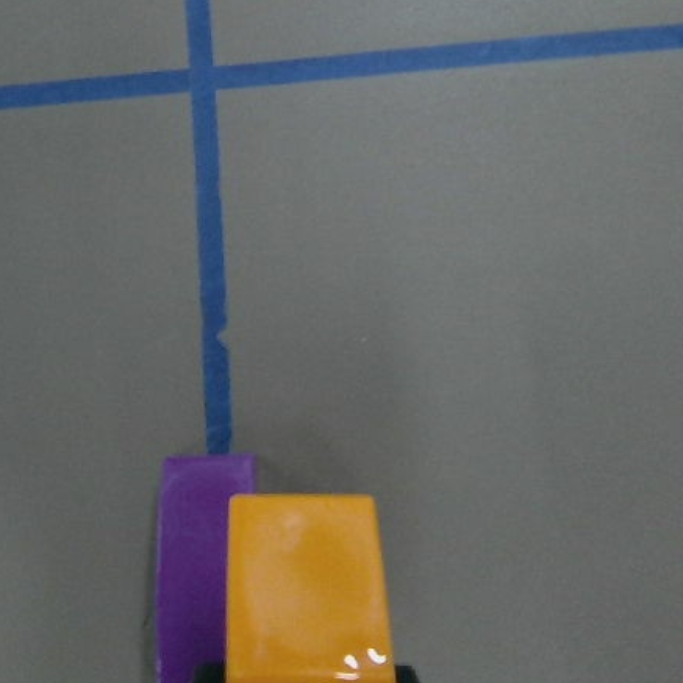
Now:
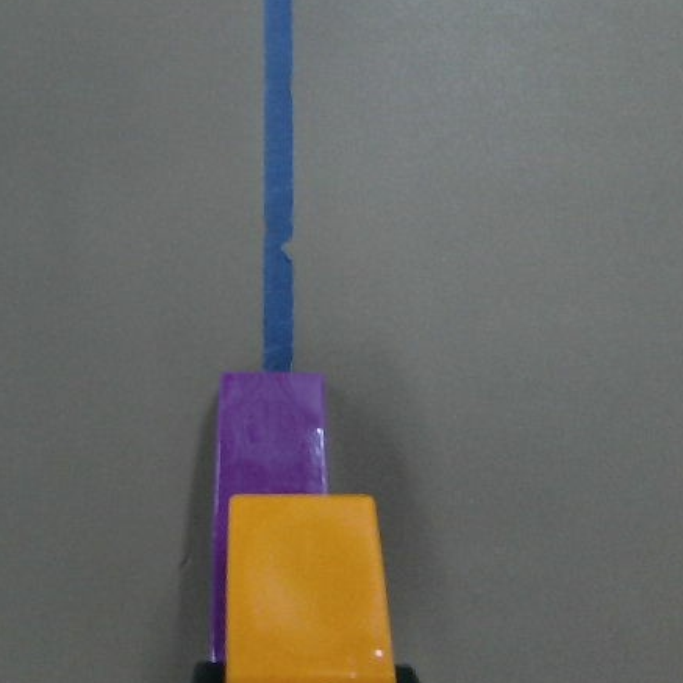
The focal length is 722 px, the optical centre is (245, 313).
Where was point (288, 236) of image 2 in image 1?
[223, 326]
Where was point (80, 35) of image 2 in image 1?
[31, 153]
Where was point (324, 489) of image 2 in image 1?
hidden
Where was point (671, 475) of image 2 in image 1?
[573, 525]
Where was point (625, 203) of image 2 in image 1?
[524, 278]
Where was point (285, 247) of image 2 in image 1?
[220, 336]
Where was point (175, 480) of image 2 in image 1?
[133, 551]
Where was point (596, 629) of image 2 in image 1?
[510, 667]
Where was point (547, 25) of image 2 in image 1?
[447, 117]
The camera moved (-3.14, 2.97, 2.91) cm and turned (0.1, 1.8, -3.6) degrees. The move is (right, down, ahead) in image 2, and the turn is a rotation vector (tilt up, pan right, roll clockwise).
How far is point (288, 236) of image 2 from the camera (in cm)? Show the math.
Same point in image 1: (223, 326)
Lens distortion: small
Corrected for the turn = (223, 326) rotated by (-0.1, -1.8, 3.6) degrees = (199, 325)
Disparity in x = 199 - 288 = -89 px
Pixels from centre = 199 - 245 = -46 px
Depth = (focal length * move right - pixels from centre * move ahead) / disparity = (722 * (-3.14) - (-46) * 2.91) / (-89) = (-2267.08 - (-133.86)) / (-89) = -2133.22 / (-89) = 24.0 cm
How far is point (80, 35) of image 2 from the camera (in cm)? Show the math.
Same point in image 1: (31, 153)
Lens distortion: small
Corrected for the turn = (31, 153) rotated by (-0.1, -1.8, 3.6) degrees = (17, 139)
Disparity in y = 139 - 35 = 104 px
Pixels from centre = 139 - 313 = -174 px
Depth = (focal length * move down - pixels from centre * move ahead) / disparity = (722 * 2.97 - (-174) * 2.91) / 104 = (2144.34 - (-506.34)) / 104 = 2650.68 / 104 = 25.5 cm
